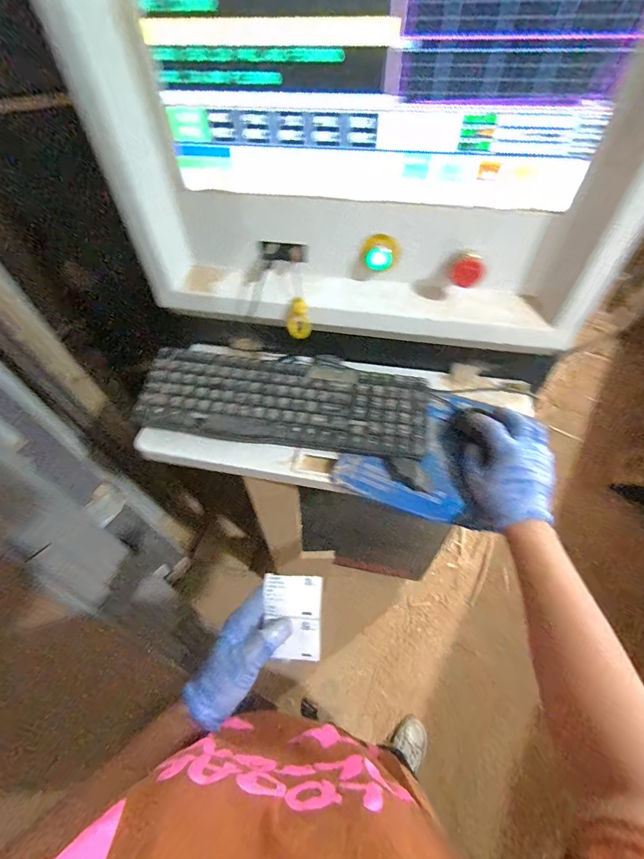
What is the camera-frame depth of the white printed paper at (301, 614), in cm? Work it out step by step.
Edges: (291, 575), (291, 661)
True size across the view ≈ 9.3 cm
Size in the image = 661 - 575 = 86 px
Focal length ≈ 370 px
Depth = focal length * true size / size in the image = 370 * 9.3 / 86 = 40.0 cm
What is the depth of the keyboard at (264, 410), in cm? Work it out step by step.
Edges: (141, 390), (428, 421)
True size across the view ≈ 40.2 cm
Size in the image = sqrt((428 - 141)^2 + (421 - 390)^2) = 289 px
Depth = focal length * true size / size in the image = 370 * 40.2 / 289 = 51.5 cm
